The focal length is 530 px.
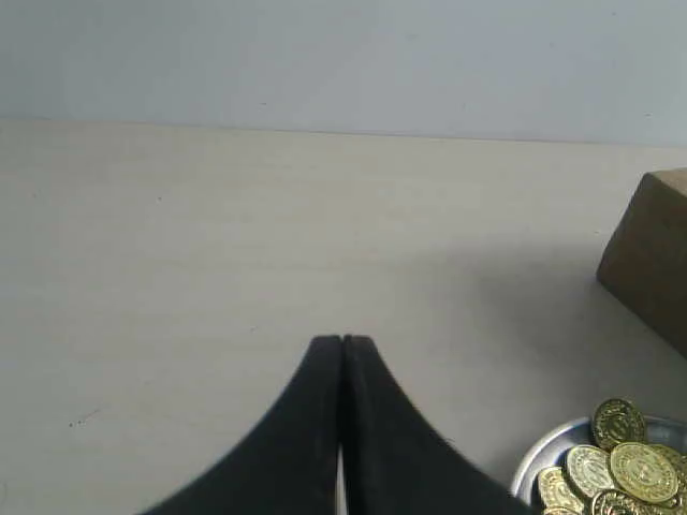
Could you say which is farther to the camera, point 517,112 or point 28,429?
point 517,112

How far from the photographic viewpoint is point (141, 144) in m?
0.590

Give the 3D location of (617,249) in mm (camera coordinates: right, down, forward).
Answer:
(218, 12, 421)

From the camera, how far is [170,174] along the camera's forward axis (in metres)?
0.540

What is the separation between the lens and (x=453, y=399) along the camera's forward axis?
334 mm

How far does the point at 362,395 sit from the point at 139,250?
0.383 m

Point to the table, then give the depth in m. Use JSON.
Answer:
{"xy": [161, 267], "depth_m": 0.417}

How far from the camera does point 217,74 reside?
0.606 m

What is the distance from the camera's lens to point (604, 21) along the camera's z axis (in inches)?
23.74

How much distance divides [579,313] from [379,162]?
0.276m

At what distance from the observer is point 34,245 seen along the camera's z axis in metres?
0.428

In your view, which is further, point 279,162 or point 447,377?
point 279,162

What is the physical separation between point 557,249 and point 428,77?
0.861 ft

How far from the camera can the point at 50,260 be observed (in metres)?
0.414

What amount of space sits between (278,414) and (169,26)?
576 millimetres

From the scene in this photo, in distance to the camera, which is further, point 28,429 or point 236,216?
point 236,216

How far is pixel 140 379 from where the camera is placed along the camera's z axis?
32.8 cm

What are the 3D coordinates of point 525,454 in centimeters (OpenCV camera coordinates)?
(10.6, 12.7, 30.6)
